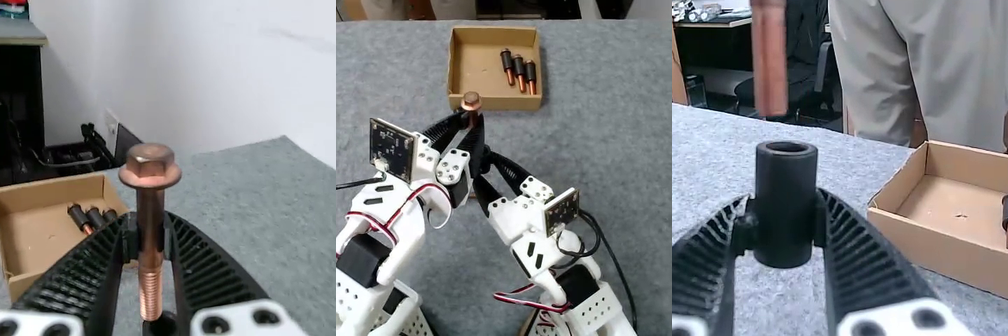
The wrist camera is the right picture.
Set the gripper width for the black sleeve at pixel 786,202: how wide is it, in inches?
About 0.7 in
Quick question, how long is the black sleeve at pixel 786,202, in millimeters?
About 39 mm
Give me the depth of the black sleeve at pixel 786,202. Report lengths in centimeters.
About 11.6 cm
